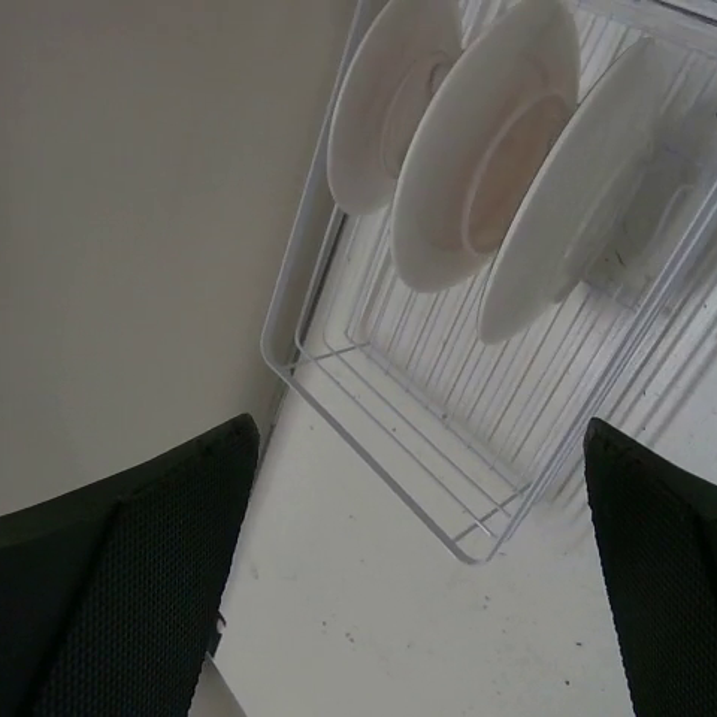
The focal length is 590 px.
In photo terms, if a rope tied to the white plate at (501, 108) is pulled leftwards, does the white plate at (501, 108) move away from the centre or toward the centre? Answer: toward the centre
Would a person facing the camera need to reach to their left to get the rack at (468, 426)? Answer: yes
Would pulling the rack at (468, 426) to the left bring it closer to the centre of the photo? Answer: yes
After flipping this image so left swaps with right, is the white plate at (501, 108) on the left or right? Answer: left
